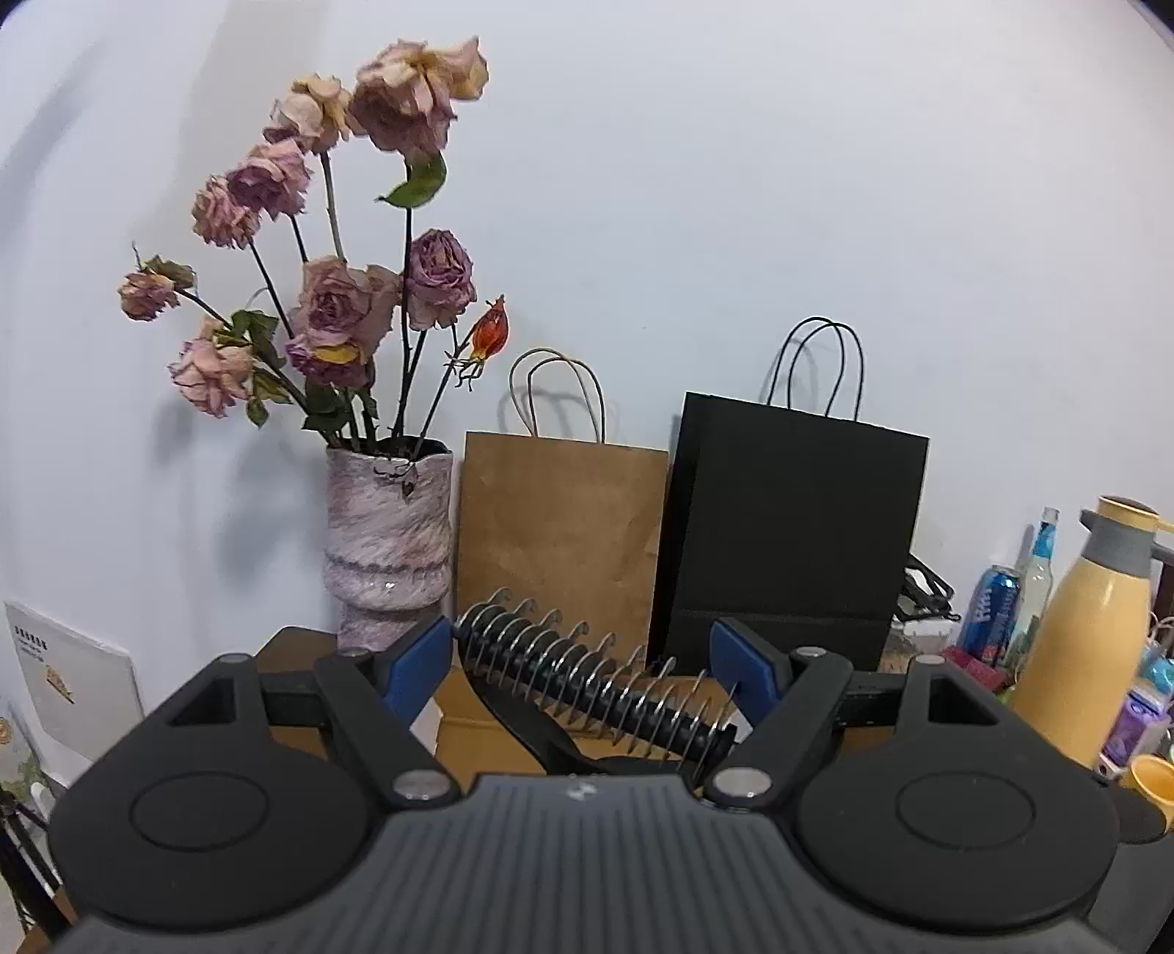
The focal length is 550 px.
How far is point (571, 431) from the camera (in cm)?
57.3
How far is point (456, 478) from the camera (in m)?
0.57
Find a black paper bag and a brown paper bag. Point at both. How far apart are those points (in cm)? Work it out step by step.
Black paper bag: pixel (789, 511), depth ≈ 48.8 cm
Brown paper bag: pixel (560, 521), depth ≈ 52.9 cm
Offset across the image ≈ 21.5 cm
Depth offset = 52.9 − 48.8 = 4.1 cm
Straight-line distance = √(offset across the image² + depth offset²) = √(21.5² + 4.1²) = 21.9 cm
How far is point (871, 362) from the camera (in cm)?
56.7
